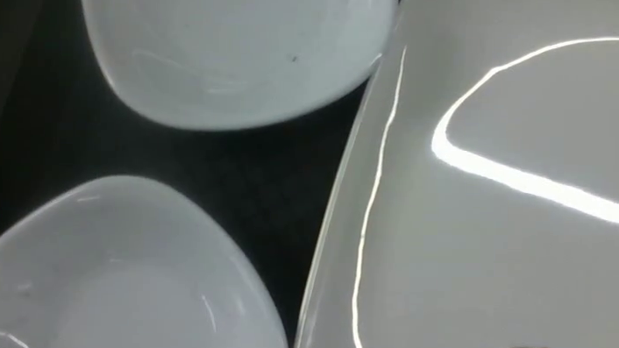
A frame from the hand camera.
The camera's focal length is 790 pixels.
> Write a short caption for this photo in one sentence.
Shiny white dishware rests on a dark surface.
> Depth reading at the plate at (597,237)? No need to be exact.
31 centimetres
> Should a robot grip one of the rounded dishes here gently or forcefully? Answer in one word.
Gently
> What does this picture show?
Two rounded white dishes and a larger glossy pale surface are seen close up against a dark background.
